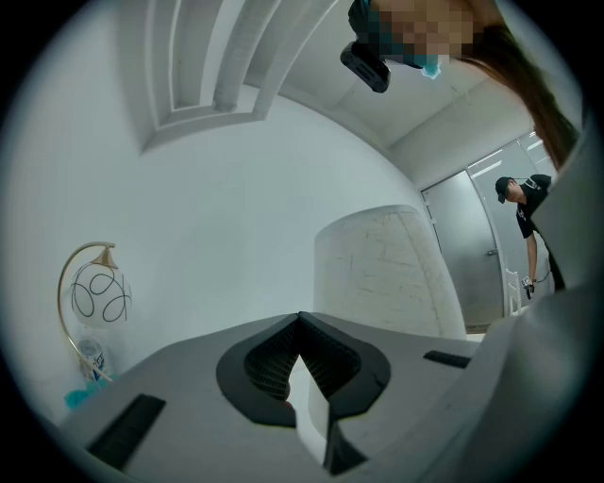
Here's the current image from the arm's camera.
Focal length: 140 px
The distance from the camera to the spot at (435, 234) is 198.1 centimeters.
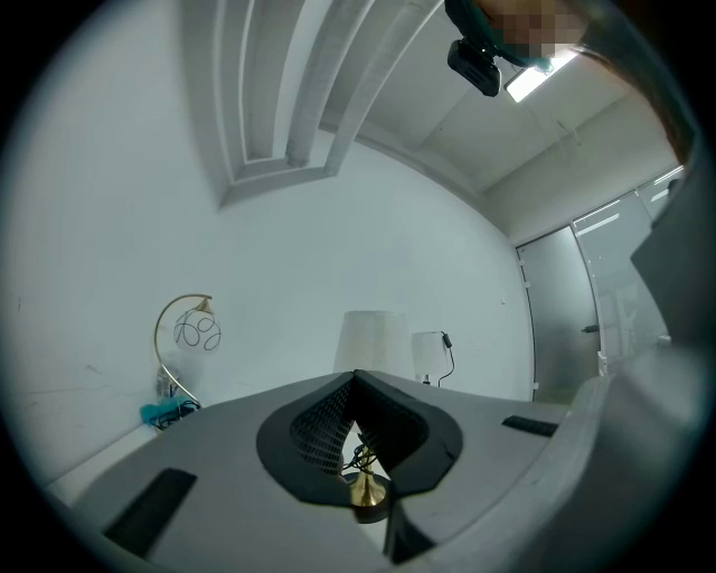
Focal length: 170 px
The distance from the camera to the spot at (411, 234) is 104.2 centimeters.
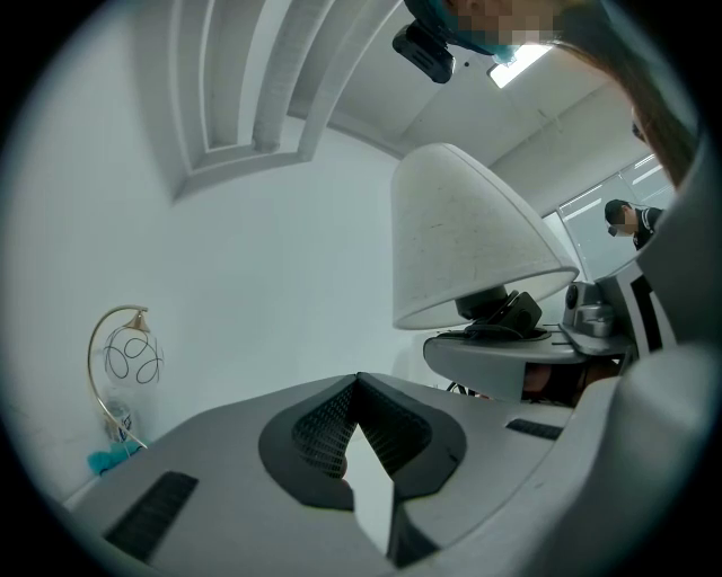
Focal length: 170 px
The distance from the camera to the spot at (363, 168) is 94.8 centimeters.
